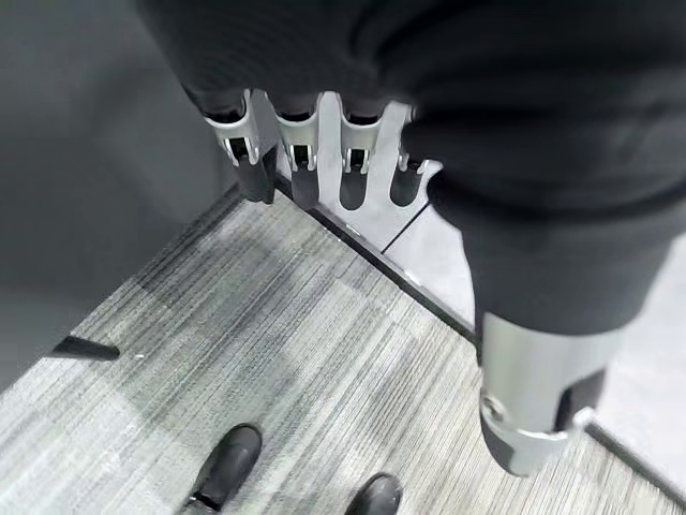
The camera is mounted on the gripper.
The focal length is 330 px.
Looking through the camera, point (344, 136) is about 139 millimeters away.
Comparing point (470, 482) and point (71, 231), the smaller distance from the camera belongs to point (71, 231).
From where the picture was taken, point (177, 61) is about 70 millimeters away.
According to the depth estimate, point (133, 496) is 507 millimeters from the camera.
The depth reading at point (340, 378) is 617 millimeters.
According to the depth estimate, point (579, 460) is 659 millimeters from the camera.
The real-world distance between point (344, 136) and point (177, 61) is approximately 78 millimeters.
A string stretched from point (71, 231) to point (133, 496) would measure 463 millimeters.
